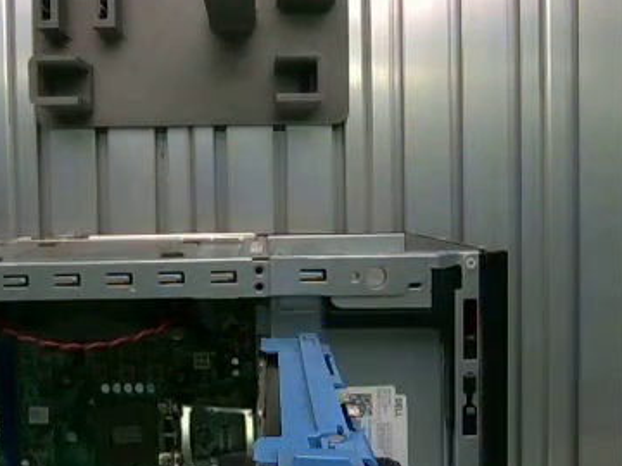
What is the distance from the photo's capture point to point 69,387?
44.1 centimetres

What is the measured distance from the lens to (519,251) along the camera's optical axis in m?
0.477

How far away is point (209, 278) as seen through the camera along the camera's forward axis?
0.942 ft

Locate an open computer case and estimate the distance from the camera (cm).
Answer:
(113, 271), 28.5 cm

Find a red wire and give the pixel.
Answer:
(80, 346)

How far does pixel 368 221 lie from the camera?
469 mm

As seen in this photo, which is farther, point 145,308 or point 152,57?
point 152,57

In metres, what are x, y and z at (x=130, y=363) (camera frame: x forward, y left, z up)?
(0.440, 0.118, -0.085)

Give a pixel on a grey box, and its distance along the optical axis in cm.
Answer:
(413, 359), 31.0 cm

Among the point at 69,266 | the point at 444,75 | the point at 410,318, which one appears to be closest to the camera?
the point at 69,266

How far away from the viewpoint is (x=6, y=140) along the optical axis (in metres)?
0.447

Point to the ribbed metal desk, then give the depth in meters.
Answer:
(577,26), 0.472 meters

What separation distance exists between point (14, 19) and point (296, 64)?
0.195 m

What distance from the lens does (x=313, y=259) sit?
0.290 metres

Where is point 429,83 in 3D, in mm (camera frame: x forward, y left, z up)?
(467, -79, 101)

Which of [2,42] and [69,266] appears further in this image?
[2,42]

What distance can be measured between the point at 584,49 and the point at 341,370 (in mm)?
303

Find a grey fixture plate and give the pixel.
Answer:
(189,59)

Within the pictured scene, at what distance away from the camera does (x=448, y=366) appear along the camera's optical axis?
30.8 centimetres

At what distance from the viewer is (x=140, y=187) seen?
1.494 feet

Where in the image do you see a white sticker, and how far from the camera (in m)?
(379, 408), 0.311 m

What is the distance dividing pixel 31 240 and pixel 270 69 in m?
0.191

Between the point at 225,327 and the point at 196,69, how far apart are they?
171 mm
